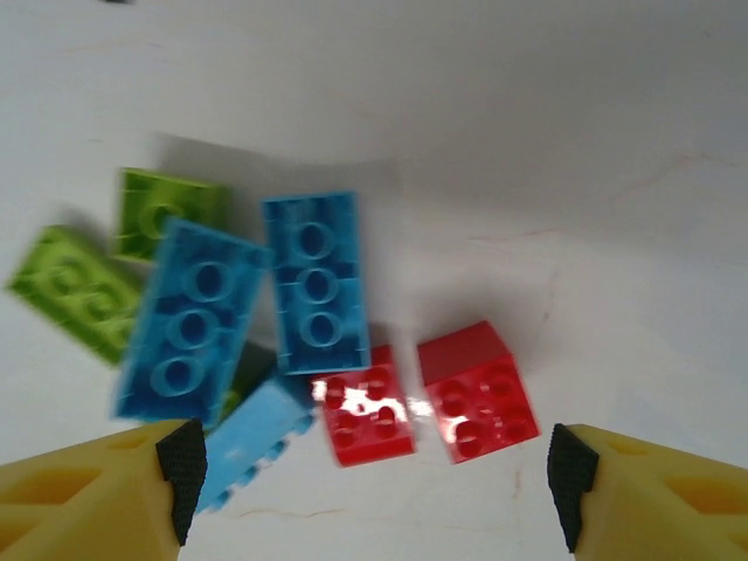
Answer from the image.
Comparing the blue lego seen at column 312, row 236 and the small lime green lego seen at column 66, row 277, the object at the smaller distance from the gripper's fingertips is the blue lego.
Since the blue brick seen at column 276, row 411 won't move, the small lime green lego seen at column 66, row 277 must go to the right in the image to meet it.
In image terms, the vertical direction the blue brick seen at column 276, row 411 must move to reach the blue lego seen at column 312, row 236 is up.
